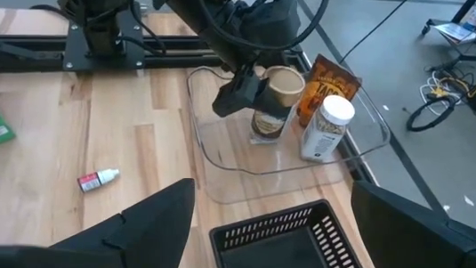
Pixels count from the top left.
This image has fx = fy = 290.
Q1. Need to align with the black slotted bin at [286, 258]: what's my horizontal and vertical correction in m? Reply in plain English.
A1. 0.033 m right and 0.213 m down in the gripper's own frame.

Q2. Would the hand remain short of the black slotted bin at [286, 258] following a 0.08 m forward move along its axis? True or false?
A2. true

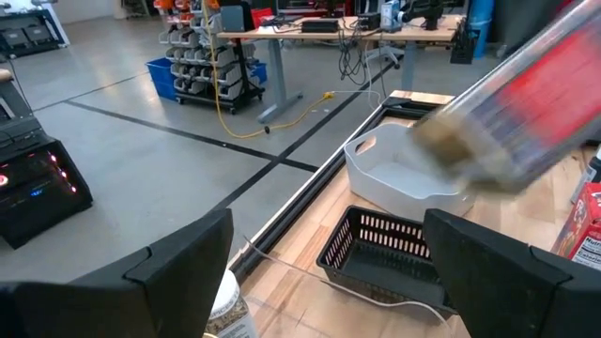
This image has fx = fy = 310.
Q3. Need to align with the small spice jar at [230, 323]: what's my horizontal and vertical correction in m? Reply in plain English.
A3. 0.075 m left and 0.163 m down in the gripper's own frame.

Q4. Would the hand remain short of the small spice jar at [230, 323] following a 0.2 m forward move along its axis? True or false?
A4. false

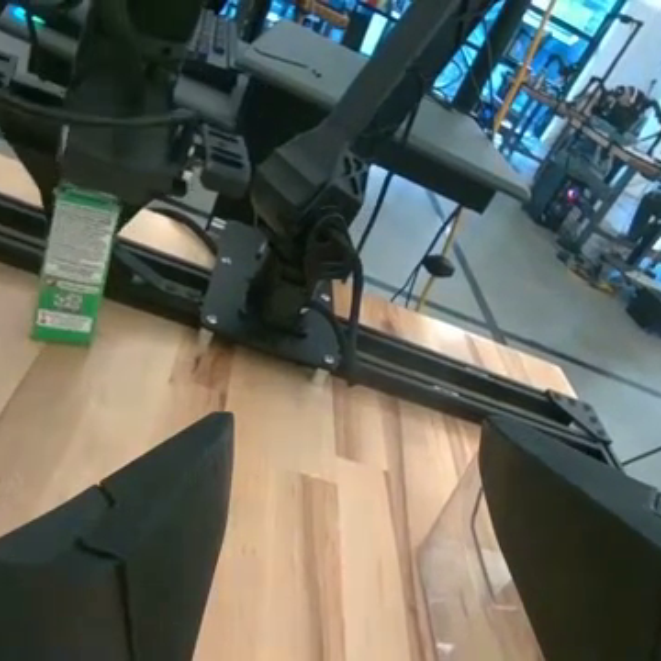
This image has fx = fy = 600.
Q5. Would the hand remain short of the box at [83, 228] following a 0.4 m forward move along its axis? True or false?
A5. false

